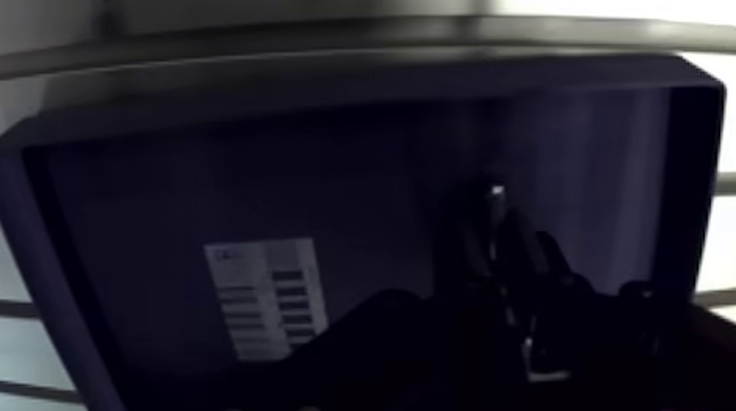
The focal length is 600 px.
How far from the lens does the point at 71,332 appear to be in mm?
184

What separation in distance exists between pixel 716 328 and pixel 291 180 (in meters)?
0.122

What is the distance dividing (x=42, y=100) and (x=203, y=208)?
0.216 ft

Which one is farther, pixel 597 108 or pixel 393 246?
pixel 393 246

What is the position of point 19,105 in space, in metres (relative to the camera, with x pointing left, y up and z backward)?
(0.117, 0.032, -0.174)

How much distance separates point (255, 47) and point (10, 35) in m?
0.084

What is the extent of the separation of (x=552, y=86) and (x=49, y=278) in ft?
0.533

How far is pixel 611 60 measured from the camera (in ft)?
0.513

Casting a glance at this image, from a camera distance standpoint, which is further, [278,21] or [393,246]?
[393,246]

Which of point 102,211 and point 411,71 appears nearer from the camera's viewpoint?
point 411,71

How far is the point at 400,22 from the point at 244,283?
0.097 m

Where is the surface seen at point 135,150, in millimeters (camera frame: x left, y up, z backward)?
(71, 16, -173)

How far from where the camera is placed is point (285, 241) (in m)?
0.187

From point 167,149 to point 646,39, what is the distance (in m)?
0.147

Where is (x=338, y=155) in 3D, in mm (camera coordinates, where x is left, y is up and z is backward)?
(9, 14, -173)

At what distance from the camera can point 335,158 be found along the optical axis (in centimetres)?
17.4

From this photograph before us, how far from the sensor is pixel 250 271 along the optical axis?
19.3 cm

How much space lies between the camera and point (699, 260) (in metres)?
0.162

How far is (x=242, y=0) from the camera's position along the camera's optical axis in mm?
157

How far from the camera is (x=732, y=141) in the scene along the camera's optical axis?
0.561ft

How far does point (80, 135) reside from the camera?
156 mm
